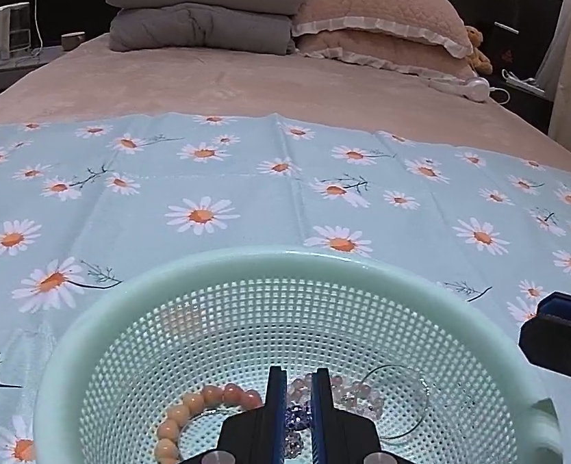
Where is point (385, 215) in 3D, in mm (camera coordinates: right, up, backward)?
(100, 17, -420)

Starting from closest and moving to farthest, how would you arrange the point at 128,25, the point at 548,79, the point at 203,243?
the point at 203,243 → the point at 128,25 → the point at 548,79

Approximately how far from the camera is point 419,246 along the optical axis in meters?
0.382

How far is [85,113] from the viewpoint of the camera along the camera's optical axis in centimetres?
61.8

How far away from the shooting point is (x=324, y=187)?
0.453 m

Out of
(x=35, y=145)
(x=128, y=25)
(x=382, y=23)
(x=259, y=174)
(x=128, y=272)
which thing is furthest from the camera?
(x=382, y=23)

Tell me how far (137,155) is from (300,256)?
32.5 cm

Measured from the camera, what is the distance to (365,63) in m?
1.364

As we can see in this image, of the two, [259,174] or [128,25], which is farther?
[128,25]

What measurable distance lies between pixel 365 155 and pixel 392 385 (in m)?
0.385

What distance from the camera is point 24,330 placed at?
0.235 meters

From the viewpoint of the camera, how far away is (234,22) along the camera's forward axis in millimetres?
1213

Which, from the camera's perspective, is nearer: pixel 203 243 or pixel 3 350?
pixel 3 350

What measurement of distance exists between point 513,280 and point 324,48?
119.0cm

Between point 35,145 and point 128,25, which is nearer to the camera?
point 35,145

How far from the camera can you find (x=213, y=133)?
22.22 inches

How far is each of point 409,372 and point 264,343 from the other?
0.289ft

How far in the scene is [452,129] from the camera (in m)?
0.798

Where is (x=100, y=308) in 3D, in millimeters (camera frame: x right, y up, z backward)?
(-83, -32, -173)

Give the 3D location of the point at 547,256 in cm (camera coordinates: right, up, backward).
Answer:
(30.3, -2.1, -42.1)

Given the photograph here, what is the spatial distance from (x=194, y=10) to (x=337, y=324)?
1.232 meters

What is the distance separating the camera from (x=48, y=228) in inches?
13.17

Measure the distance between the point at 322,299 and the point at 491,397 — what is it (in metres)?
0.112
